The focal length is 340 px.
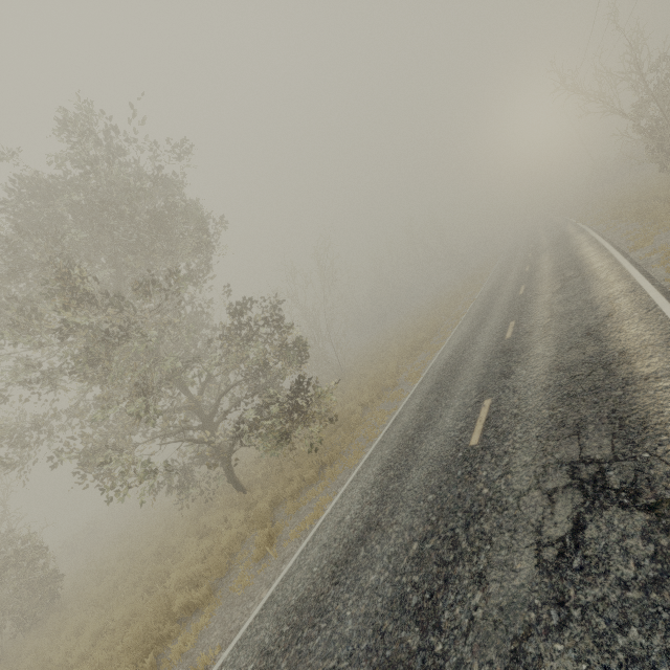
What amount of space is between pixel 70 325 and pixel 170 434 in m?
6.22

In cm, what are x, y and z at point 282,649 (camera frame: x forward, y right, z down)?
(478, -75, 449)

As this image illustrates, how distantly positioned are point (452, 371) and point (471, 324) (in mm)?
5910

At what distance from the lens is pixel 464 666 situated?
10.4ft

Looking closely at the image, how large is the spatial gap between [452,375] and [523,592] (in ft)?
26.2

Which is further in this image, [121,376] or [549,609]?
[121,376]

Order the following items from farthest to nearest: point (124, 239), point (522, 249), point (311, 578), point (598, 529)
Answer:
1. point (522, 249)
2. point (124, 239)
3. point (311, 578)
4. point (598, 529)

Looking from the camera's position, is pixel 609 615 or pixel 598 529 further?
pixel 598 529

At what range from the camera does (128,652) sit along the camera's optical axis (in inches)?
272

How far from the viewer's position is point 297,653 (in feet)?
14.8

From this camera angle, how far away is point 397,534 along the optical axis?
549 centimetres

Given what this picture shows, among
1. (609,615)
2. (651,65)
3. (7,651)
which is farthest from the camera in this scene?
(651,65)

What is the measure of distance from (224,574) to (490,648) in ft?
24.5

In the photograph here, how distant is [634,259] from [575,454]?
34.3 ft

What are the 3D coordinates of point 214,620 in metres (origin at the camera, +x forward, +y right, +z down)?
(6.96, -2.51, 5.92)

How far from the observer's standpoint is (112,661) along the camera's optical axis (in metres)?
7.49

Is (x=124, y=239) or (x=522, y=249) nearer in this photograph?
(x=124, y=239)

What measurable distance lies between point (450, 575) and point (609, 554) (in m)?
1.74

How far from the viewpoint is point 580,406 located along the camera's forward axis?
5.70m

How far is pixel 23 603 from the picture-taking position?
13.2m
